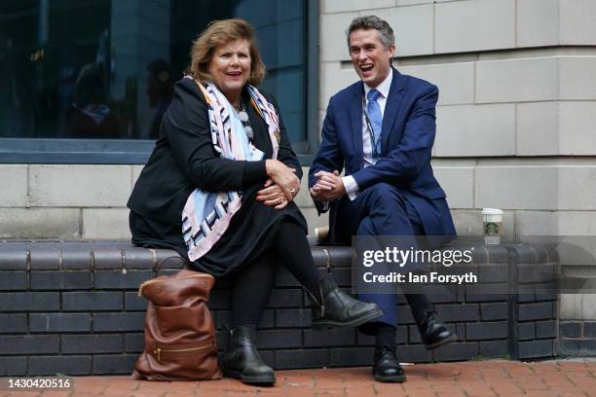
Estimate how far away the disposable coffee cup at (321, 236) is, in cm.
652.7
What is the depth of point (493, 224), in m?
6.902
